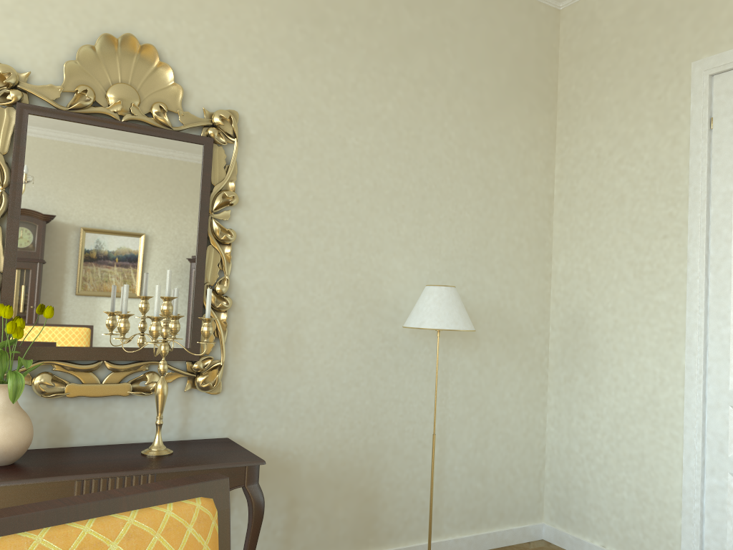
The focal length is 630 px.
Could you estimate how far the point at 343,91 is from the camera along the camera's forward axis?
3420mm

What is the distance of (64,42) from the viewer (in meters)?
2.73

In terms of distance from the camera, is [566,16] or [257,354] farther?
[566,16]

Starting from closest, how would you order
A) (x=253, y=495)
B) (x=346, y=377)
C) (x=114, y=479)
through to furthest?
(x=114, y=479), (x=253, y=495), (x=346, y=377)

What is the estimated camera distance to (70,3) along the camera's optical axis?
2.74 meters

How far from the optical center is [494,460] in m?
3.90

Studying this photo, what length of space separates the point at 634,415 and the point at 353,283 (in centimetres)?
176

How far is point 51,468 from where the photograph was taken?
7.54 ft

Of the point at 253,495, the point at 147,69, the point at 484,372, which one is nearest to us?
the point at 253,495

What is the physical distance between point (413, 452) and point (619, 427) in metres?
1.20

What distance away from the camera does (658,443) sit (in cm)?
344

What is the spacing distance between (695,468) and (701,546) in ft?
1.25

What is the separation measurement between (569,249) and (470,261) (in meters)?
0.71

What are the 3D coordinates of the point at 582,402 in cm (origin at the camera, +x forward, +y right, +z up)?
(390, 132, -78)

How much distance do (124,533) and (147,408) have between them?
6.56 ft

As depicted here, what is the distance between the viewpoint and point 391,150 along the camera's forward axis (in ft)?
11.7

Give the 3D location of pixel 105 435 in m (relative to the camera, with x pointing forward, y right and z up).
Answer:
(2.78, -1.14, -0.70)

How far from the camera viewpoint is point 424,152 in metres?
3.68

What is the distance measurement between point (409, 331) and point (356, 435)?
0.64m

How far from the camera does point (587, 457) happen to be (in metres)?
3.84

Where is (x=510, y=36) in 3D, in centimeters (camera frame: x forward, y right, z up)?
(405, 92, 152)

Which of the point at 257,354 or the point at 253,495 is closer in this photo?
the point at 253,495

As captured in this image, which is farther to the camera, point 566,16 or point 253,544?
point 566,16
